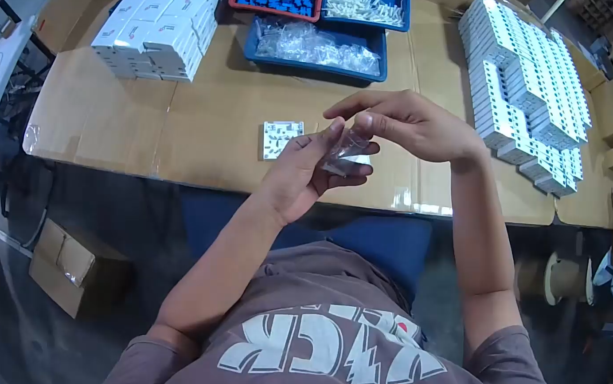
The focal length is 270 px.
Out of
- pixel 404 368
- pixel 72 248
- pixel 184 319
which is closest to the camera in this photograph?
pixel 404 368

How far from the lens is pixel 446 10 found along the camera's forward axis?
0.718 m

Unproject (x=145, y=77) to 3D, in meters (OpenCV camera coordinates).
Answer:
(-0.420, -0.298, 0.581)

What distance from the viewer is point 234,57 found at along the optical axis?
0.616 m

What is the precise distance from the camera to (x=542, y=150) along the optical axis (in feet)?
1.835

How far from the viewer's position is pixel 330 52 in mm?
604

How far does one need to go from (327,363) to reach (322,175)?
229 millimetres

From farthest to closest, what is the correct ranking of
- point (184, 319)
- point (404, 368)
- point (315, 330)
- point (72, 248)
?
1. point (72, 248)
2. point (184, 319)
3. point (315, 330)
4. point (404, 368)

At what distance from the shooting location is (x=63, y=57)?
0.562 metres

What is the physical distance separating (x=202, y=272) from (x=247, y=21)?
65.3cm

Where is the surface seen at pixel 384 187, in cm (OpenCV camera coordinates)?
(17.3, -0.8, 58.8)

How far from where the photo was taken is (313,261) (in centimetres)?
42.4

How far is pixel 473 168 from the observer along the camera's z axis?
26.7 centimetres

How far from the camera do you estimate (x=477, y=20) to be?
60.6 centimetres

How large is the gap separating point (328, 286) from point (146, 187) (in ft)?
4.089

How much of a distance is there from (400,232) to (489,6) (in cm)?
73.6

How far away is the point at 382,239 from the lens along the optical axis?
0.559m

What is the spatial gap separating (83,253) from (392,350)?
3.713 feet

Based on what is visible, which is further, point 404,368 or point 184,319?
point 184,319

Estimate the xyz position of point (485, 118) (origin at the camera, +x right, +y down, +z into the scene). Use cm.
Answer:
(48.3, -18.6, 59.9)

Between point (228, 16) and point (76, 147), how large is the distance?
563 millimetres
